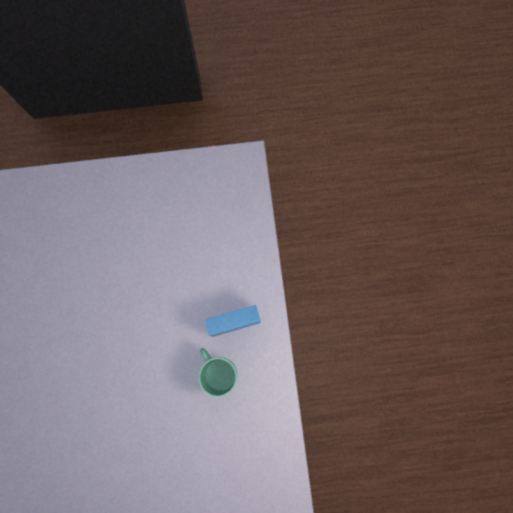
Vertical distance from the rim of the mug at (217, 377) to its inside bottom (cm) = 8.8 cm
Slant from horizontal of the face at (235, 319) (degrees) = 0°
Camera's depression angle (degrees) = 79°
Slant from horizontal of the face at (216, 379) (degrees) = 0°
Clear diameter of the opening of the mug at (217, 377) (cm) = 7.5 cm
